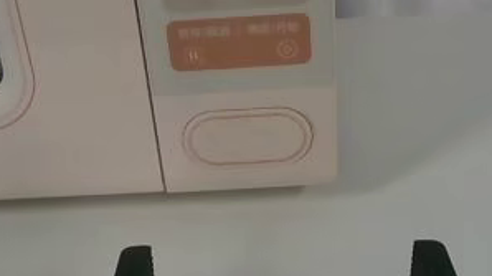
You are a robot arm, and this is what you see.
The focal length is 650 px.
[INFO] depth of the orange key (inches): 11
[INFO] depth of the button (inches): 12
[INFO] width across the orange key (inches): 1
